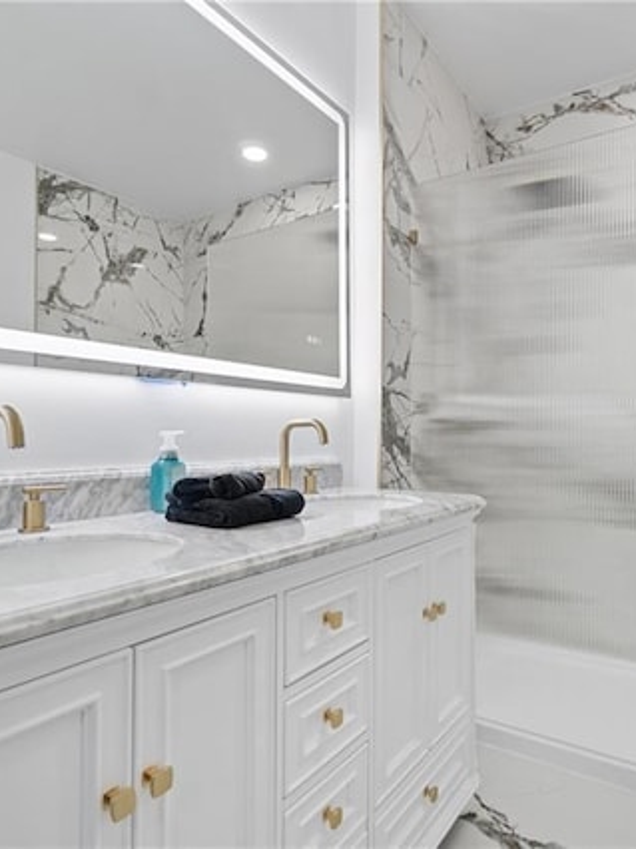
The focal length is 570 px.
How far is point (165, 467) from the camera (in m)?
1.23
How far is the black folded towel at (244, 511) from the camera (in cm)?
105.3
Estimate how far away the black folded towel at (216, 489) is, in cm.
106.9
